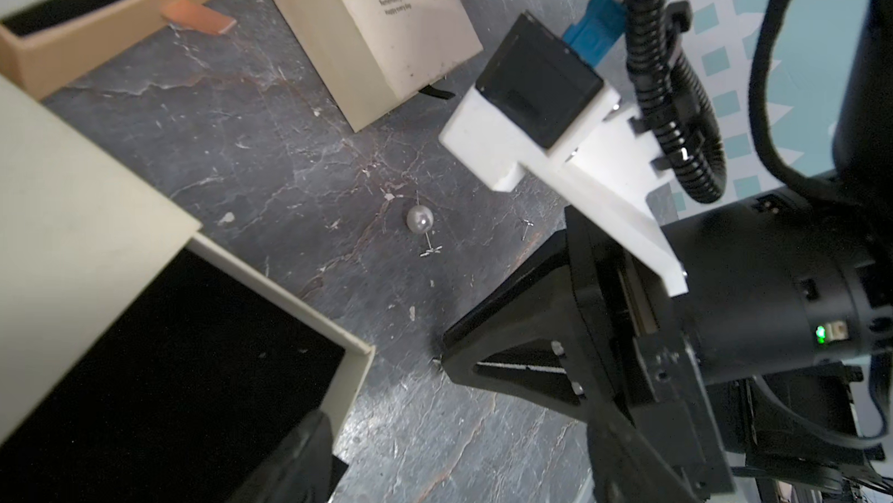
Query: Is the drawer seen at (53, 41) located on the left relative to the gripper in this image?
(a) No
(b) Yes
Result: (b) Yes
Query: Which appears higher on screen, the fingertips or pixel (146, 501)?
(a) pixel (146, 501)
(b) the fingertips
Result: (b) the fingertips
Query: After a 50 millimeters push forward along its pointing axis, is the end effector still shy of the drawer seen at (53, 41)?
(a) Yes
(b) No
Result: (b) No
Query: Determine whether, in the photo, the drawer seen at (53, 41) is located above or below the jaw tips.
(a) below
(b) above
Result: (b) above
